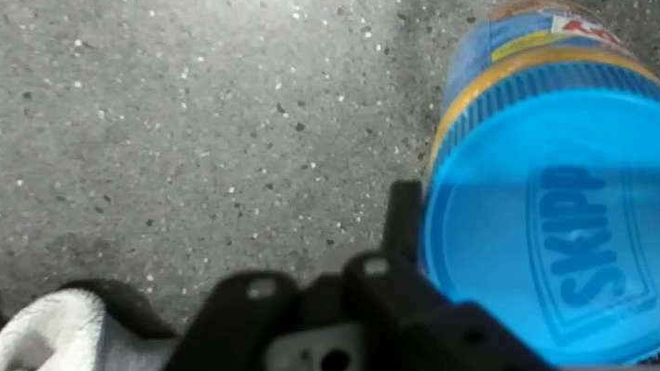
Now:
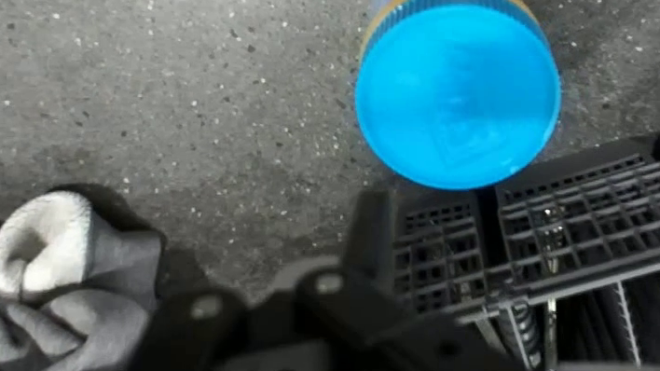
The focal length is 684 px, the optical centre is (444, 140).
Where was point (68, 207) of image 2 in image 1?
[79, 309]
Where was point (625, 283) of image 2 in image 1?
out of view
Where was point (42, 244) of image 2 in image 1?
[49, 351]
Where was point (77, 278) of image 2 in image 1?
out of view
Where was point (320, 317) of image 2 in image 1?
on the gripper
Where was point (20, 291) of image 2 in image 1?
out of view
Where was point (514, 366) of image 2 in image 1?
on the gripper
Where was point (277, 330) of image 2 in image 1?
on the gripper
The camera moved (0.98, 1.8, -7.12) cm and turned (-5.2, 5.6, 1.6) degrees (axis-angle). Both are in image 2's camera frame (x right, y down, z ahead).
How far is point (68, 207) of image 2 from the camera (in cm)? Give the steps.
Same point in image 1: (79, 309)
Lens distortion: small
With the camera's turn undone = (79, 309) rotated by (5.2, -5.6, -1.6) degrees = (1, 264)
Parallax in x = 1 − 68 = -67 px
Pixels from centre = 1 − 444 = -443 px
Depth = (focal length × move right − pixels from centre × move ahead) / parallax = (684 × 0.98 − (-443) × (-7.12)) / (-67) = (670.32 − 3154.16) / (-67) = -2483.84 / (-67) = 37.1 cm
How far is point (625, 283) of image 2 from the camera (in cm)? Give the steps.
Same point in image 1: out of view, so can't triangulate
Depth ≈ 36.3 cm
